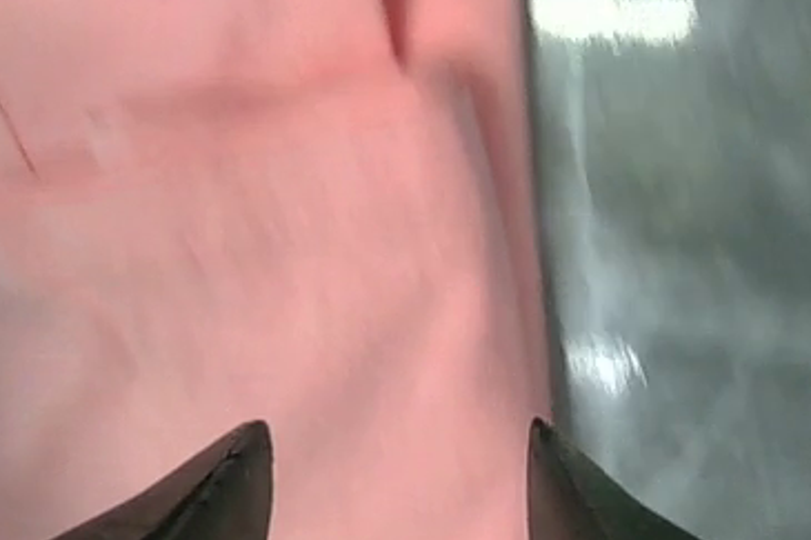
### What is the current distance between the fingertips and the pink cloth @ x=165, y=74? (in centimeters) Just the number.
13.1

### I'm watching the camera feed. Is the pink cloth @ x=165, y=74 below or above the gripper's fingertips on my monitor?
above

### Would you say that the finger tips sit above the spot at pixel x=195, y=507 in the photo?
yes

